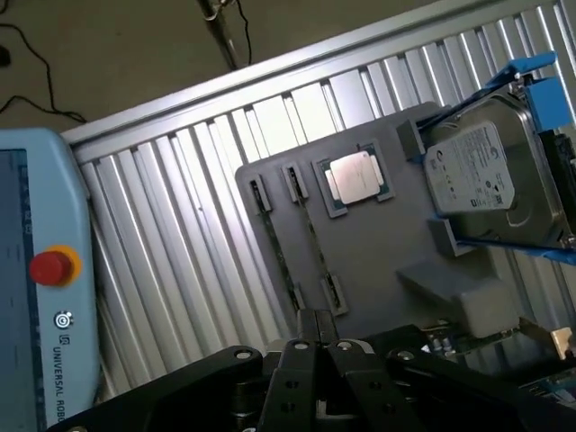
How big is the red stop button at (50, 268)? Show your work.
Actual size ≈ 2.9 cm
Edges: (50, 251), (50, 285)
Apparent size = 285 - 251 = 34 px
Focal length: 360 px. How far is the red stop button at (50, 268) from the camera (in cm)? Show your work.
Depth = focal length * actual size / apparent size = 360 * 2.9 / 34 = 30.7 cm
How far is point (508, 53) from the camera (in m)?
0.346
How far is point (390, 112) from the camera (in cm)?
34.6
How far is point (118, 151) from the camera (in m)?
0.349
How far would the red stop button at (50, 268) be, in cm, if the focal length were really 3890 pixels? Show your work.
Depth = focal length * actual size / apparent size = 3890 * 2.9 / 34 = 331.8 cm
